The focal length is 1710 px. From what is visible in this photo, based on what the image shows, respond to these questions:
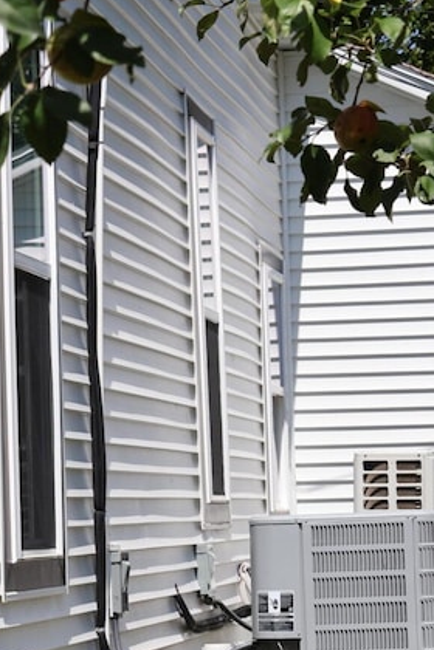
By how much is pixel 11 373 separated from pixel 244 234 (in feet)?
16.2

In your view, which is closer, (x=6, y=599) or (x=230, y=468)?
(x=6, y=599)

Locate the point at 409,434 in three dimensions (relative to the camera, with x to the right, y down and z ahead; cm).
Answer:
(138, 78, 1219)

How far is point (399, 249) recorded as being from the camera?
40.2 ft

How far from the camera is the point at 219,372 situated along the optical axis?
1035 cm

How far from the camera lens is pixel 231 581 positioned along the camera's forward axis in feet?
34.1

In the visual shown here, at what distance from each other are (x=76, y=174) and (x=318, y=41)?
206 inches

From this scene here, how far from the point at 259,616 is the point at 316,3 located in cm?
473

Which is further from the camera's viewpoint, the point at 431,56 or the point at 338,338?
the point at 431,56

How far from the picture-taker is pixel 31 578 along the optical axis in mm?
6586

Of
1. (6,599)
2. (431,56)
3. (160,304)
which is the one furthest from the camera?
(431,56)

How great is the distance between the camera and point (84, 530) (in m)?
7.37

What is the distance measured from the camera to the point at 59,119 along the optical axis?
1745 millimetres

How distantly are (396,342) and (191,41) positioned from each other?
303cm

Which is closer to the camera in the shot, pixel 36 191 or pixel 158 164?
pixel 36 191

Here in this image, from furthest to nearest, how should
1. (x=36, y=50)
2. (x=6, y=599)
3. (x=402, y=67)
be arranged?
1. (x=402, y=67)
2. (x=6, y=599)
3. (x=36, y=50)

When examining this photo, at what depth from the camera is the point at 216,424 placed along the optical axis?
10.3 meters

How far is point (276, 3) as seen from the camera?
2.64m

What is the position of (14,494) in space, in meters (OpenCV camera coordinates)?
(-0.76, 0.64, 6.40)

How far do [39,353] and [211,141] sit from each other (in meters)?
3.72

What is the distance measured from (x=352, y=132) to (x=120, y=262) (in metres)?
5.78

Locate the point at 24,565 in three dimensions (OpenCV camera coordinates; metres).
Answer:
(-0.74, 0.92, 6.51)
